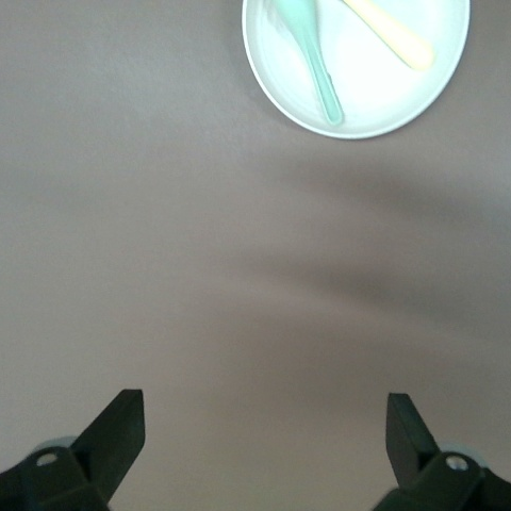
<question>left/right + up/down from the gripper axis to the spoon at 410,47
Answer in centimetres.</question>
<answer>The sideways and vertical offset from the gripper's axis to the spoon at 410,47 is 12.1 centimetres to the right and 24.1 centimetres up.</answer>
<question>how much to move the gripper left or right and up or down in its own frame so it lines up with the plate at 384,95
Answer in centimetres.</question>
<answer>Go 10.0 centimetres to the right and 20.1 centimetres up.</answer>
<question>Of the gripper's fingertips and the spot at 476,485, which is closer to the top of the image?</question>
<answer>The gripper's fingertips are nearer the top of the image than the spot at 476,485.</answer>
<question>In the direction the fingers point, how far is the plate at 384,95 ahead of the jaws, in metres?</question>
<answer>About 0.255 metres, forward only.</answer>
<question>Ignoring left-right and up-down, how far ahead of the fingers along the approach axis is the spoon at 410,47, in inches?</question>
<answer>Approx. 9.5 inches.</answer>
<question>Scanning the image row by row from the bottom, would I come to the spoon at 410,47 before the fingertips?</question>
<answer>No.</answer>
